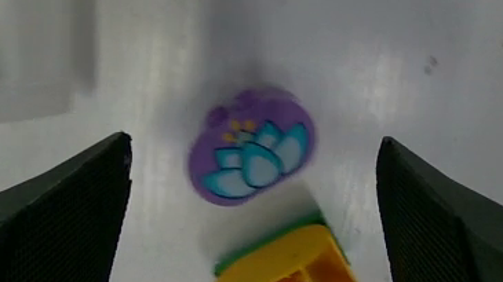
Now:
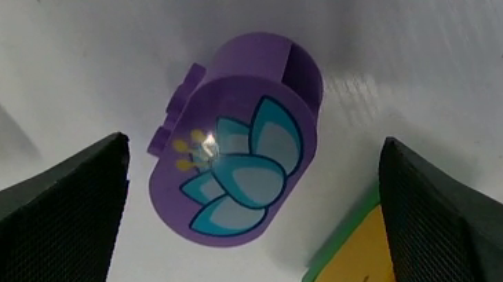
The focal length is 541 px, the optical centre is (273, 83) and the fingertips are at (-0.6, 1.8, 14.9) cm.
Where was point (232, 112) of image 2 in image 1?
[277, 121]
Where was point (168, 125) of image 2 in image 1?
[229, 108]
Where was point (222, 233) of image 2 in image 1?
[217, 193]
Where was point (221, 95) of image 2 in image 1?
[276, 108]
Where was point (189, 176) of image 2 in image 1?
[225, 145]
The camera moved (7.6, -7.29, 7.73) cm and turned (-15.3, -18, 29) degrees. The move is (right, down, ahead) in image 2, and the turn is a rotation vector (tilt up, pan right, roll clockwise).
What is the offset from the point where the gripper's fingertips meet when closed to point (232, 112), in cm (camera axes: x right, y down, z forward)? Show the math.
Same point in image 1: (277, 121)
Lens distortion: small
Without the rotation = (277, 121) rotated by (15.3, 18, -29) degrees = (430, -74)
Parallax in x = 430 - 232 = 198 px
Pixels from centre = 430 - 273 = 157 px
Depth = (focal length * move right - pixels from centre * move ahead) / parallax = (541 * 7.6 - 157 * 7.73) / 198 = (4111.6 - 1213.61) / 198 = 2897.99 / 198 = 14.6 cm
Right of the camera = (x - centre x) * depth / focal length = (232 - 273) * 14.6 / 541 = -1.1 cm
Down from the camera = (y - centre y) * depth / focal length = (112 - 83) * 14.6 / 541 = 0.8 cm
From the fingertips = (right, down, depth) - fingertips = (-1.1, 0.8, 14.6) - (-0.6, 1.8, 14.9) = (-0.5, -1.0, -0.3) cm
Would closing now pinch that exact spot? maybe
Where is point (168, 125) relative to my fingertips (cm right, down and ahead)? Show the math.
Same point in image 1: (229, 108)
Lens distortion: small
Without the rotation = (229, 108) rotated by (15.3, 18, -29) degrees = (377, -59)
Parallax in x = 377 - 168 = 209 px
Pixels from centre = 377 - 273 = 104 px
Depth = (focal length * move right - pixels from centre * move ahead) / parallax = (541 * 7.6 - 104 * 7.73) / 209 = (4111.6 - 803.92) / 209 = 3307.68 / 209 = 15.8 cm
Right of the camera = (x - centre x) * depth / focal length = (168 - 273) * 15.8 / 541 = -3.1 cm
Down from the camera = (y - centre y) * depth / focal length = (125 - 83) * 15.8 / 541 = 1.2 cm
From the fingertips = (right, down, depth) - fingertips = (-3.1, 1.2, 15.8) - (-0.6, 1.8, 14.9) = (-2.5, -0.6, 0.9) cm
Would closing now pinch that exact spot? maybe
